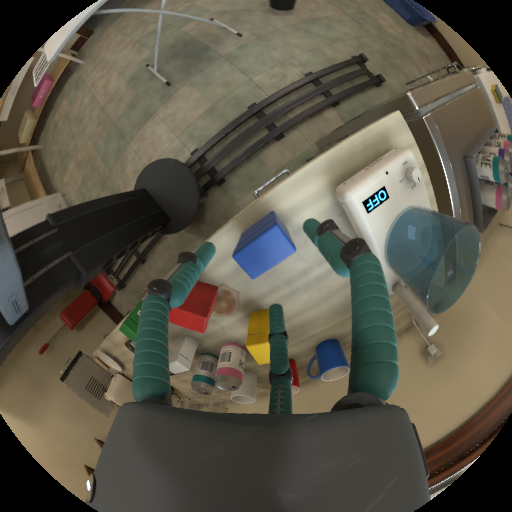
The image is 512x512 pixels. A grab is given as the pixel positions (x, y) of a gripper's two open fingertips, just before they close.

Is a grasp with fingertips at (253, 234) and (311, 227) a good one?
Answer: No

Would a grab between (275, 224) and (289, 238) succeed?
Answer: No

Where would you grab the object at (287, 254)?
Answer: [[249, 219], [278, 266]]

